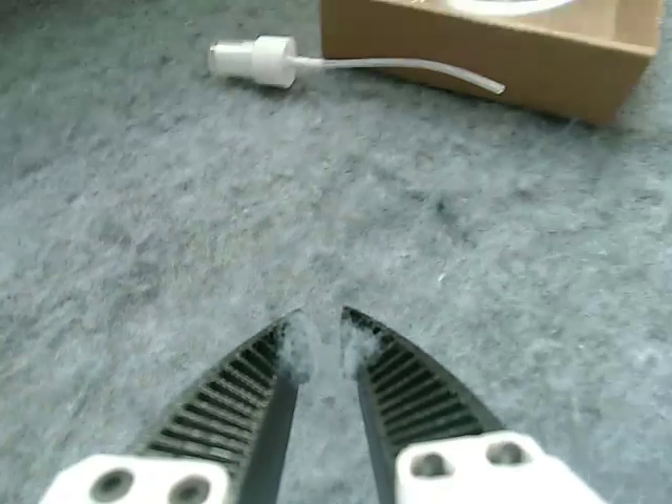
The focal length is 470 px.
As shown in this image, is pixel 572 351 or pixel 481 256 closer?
pixel 572 351

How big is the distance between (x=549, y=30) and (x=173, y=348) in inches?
8.09

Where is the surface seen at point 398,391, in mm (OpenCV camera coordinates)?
(13, 30, 102)

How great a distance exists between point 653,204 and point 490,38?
105 mm

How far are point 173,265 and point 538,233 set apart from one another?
0.158 meters

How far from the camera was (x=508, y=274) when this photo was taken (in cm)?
19.8

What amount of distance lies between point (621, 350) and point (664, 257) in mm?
50

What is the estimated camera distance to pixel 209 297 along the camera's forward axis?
0.194 meters

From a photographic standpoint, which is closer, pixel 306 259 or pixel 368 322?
pixel 368 322

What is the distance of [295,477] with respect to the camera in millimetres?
161

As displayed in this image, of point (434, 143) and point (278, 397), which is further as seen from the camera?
point (434, 143)

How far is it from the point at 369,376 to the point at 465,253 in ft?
0.356

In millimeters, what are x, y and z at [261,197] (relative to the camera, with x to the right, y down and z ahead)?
(-34, -24, 218)

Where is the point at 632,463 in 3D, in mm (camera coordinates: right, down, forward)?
(102, 73, 162)

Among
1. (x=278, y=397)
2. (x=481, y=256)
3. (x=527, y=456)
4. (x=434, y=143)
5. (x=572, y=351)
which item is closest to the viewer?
(x=527, y=456)

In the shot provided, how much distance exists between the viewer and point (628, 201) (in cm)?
21.5

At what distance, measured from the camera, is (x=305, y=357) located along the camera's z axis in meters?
0.117

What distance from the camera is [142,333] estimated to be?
187mm

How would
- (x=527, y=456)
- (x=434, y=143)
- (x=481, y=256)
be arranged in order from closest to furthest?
(x=527, y=456), (x=481, y=256), (x=434, y=143)

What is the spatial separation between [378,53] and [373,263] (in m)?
0.115

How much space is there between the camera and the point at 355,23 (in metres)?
0.235

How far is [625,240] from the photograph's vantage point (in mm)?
205

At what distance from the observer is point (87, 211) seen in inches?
8.47
